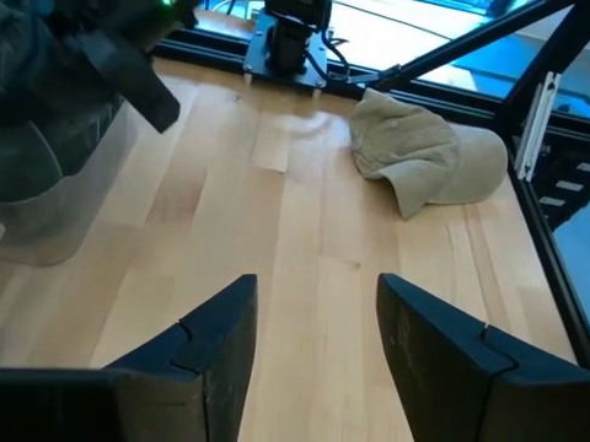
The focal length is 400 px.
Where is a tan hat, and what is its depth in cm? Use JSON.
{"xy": [440, 160], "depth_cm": 49.8}
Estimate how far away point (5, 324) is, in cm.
33.0
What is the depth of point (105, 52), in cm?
20.1
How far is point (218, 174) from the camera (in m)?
0.475
